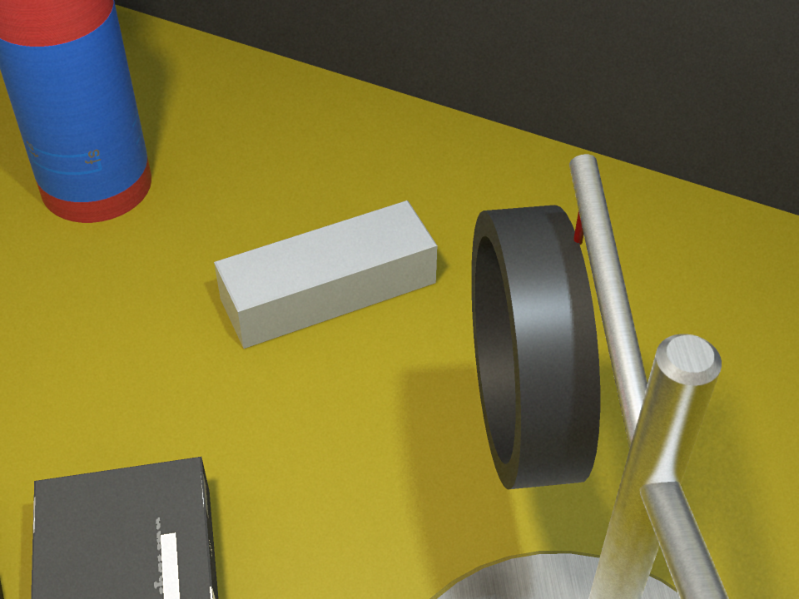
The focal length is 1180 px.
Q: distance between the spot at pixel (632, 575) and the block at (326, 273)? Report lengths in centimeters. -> 26.1 centimetres
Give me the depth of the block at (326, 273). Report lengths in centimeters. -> 54.6 centimetres
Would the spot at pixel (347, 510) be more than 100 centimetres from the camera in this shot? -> No
